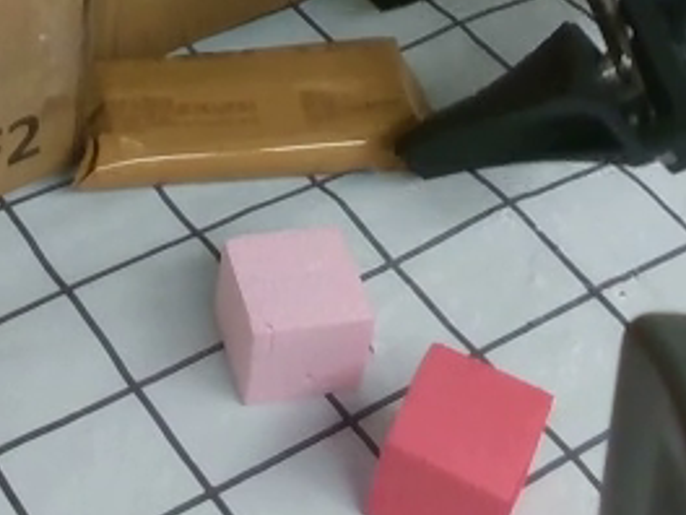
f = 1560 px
Operator: Estimate depth: the brown packet at [300, 107]. Use centimeters.
Robot: 52.8
Operator: From the camera, how far is the pink cube at [294, 310]? Use centimeters.
Robot: 43.6
Operator: In this image, is the pink cube at [294, 310] narrower than 9.8 centimeters?
Robot: Yep
